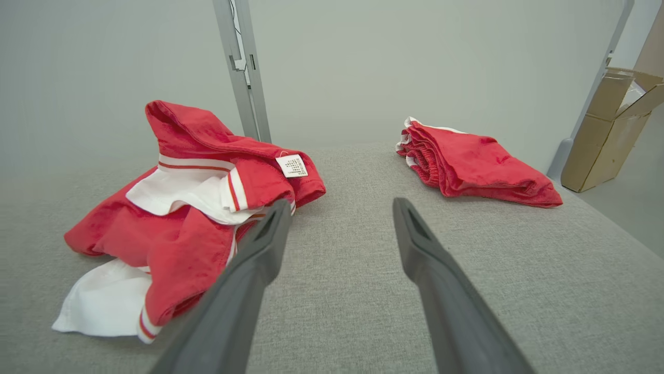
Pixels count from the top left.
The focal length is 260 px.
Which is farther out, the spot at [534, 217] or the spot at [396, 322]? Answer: The spot at [534, 217]
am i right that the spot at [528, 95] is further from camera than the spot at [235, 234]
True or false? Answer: True
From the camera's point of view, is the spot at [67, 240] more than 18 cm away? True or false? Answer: True
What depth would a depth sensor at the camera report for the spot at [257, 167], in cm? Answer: Around 26.7 cm
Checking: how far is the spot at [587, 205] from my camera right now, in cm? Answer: Around 30.4 cm
